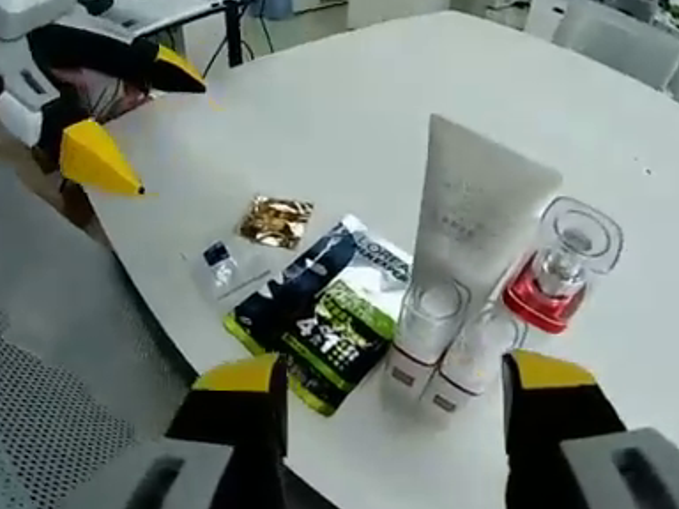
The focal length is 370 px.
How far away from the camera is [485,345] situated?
0.490 ft

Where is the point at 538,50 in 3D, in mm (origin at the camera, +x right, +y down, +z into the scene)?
(516, -529, 769)

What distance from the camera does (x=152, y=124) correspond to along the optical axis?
19.12 inches

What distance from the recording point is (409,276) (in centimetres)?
31.7

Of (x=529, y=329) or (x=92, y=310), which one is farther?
(x=92, y=310)

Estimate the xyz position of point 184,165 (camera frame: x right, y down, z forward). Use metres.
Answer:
(-0.193, -0.101, 0.421)

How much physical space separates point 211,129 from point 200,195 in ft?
0.450

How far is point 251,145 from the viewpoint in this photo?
44.7 centimetres

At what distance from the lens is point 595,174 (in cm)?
41.6

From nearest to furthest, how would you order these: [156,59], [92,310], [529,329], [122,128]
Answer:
[529,329]
[156,59]
[92,310]
[122,128]

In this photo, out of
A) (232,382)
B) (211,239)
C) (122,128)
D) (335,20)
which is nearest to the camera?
(232,382)

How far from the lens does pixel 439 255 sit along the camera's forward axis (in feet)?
0.579

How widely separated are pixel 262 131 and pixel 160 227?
0.639 ft

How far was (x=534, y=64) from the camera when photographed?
0.688 meters

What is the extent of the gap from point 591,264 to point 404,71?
586mm

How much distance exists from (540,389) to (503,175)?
3.38 inches

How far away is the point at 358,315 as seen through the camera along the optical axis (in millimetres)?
293

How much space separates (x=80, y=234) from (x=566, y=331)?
1.483ft

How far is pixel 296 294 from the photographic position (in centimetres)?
30.5

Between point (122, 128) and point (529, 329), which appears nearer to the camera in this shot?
point (529, 329)

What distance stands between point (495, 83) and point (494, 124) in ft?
0.559

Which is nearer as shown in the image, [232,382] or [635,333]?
[232,382]

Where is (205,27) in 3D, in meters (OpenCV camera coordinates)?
(-0.870, -1.318, 1.857)
